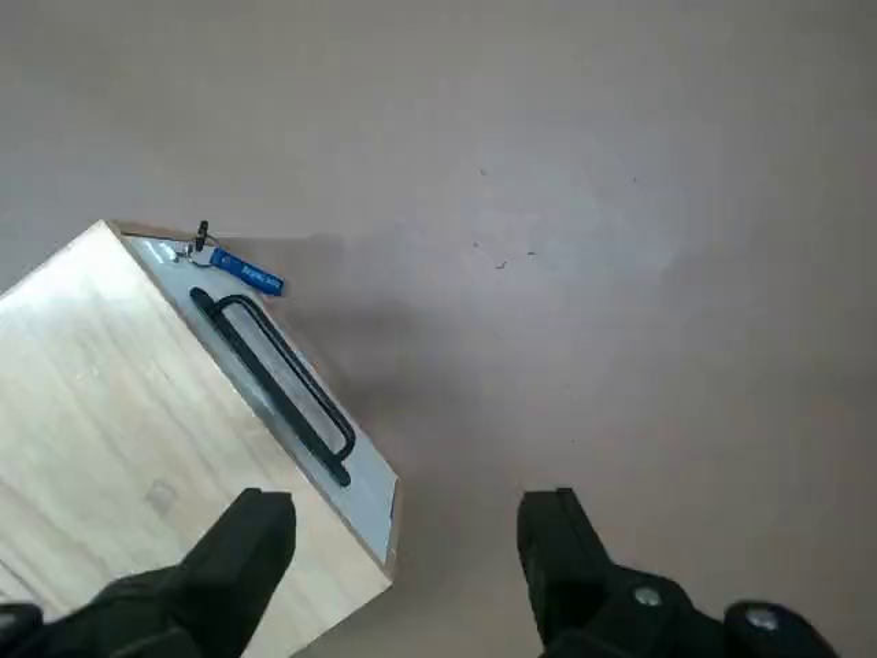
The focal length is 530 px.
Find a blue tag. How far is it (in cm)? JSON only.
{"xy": [248, 273], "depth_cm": 52.7}
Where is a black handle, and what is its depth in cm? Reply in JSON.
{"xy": [211, 309], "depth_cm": 43.1}
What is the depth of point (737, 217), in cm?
59.2
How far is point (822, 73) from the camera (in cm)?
57.7
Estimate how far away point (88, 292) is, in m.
0.38
